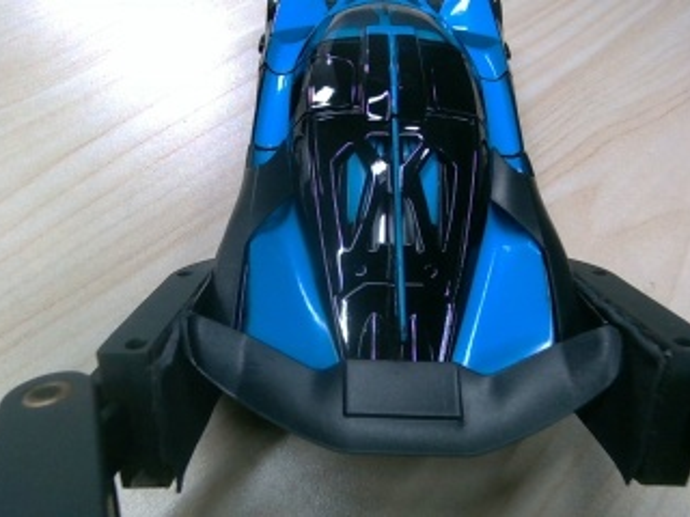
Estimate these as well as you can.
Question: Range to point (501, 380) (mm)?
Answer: 64 millimetres

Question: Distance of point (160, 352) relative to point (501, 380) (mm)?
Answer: 47 millimetres

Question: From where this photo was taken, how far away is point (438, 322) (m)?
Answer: 0.071 metres

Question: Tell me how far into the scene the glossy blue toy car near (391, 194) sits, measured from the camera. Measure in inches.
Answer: 3.0 inches

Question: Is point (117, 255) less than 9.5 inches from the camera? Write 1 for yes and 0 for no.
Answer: 1

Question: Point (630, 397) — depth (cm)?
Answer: 6.7 centimetres

